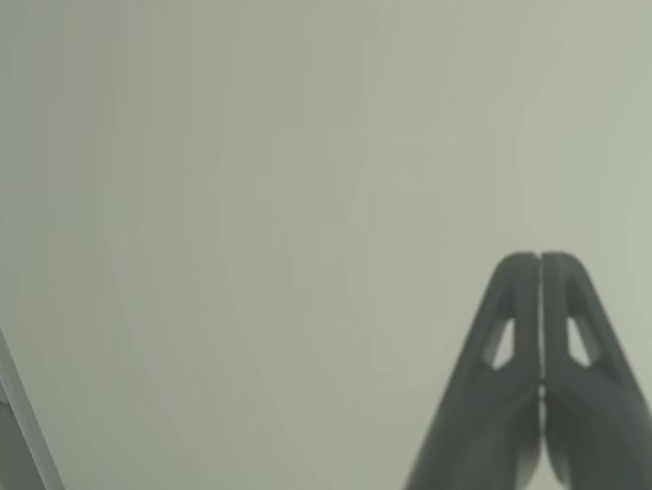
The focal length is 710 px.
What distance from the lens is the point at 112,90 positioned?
68.1cm

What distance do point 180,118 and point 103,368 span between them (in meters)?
0.279

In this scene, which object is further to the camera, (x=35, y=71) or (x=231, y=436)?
(x=231, y=436)

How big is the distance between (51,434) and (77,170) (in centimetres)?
29.7

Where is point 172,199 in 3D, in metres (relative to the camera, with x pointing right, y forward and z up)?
(-0.133, 0.711, 0.041)

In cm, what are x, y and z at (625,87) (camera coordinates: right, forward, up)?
(25.8, 58.2, 14.0)

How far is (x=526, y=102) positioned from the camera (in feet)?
1.988

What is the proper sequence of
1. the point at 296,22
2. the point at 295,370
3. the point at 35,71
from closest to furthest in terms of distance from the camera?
the point at 296,22
the point at 35,71
the point at 295,370

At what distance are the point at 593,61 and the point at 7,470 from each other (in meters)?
0.782

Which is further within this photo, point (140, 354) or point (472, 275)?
point (140, 354)

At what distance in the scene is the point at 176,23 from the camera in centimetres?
64.5

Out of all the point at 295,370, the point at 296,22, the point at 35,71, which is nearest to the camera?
the point at 296,22

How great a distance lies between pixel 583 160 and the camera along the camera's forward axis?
61.6 cm

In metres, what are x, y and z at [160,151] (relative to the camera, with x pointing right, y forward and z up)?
(-0.140, 0.694, 0.083)

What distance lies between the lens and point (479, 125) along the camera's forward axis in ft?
2.045

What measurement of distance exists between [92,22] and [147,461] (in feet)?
1.483

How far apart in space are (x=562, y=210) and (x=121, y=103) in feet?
1.309

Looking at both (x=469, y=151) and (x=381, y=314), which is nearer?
(x=469, y=151)

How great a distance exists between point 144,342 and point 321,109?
0.301 m

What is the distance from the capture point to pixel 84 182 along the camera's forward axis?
0.721 meters

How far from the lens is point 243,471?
82.7 cm

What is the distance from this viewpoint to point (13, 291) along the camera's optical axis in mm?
781

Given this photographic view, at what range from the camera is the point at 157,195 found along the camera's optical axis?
2.333 ft
